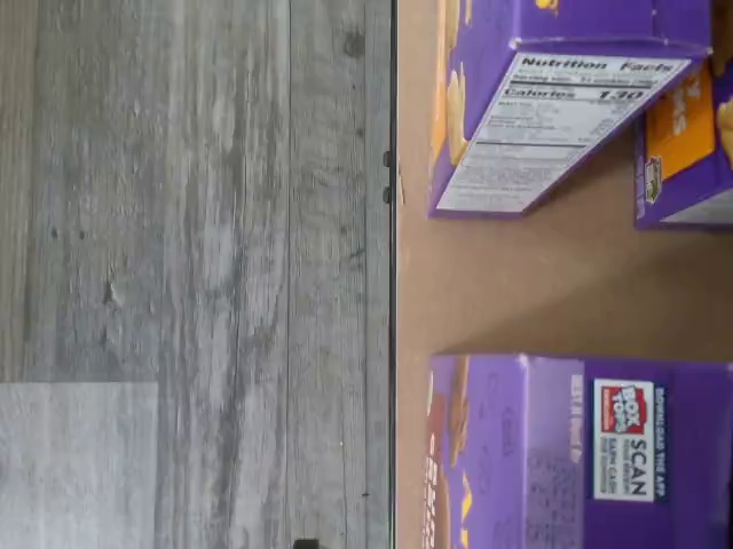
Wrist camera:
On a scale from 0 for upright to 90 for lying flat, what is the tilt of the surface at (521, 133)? Approximately 0°
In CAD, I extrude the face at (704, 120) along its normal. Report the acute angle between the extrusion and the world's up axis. Approximately 88°
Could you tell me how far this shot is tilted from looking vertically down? Approximately 7°
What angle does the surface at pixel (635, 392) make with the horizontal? Approximately 4°
